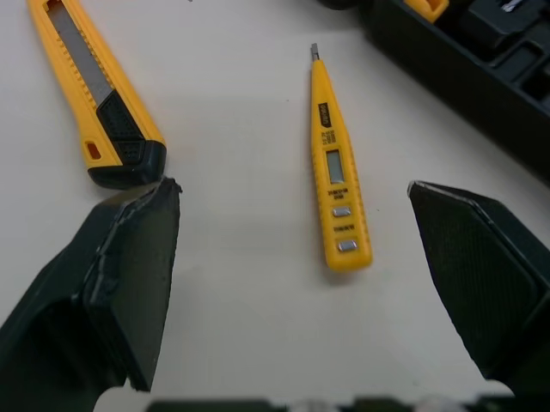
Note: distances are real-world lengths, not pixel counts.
distance from the point at (269, 271) to the point at (296, 202) is roughly 0.03 metres
The segment joining the point at (232, 269) and the point at (287, 304) has a length of 0.03 metres.
Seen from the camera, the point at (287, 304) lies at a depth of 0.14 metres.
The range from the camera to the point at (509, 286) is 0.06 metres.
Looking through the camera, the point at (269, 271) is about 0.14 metres away.
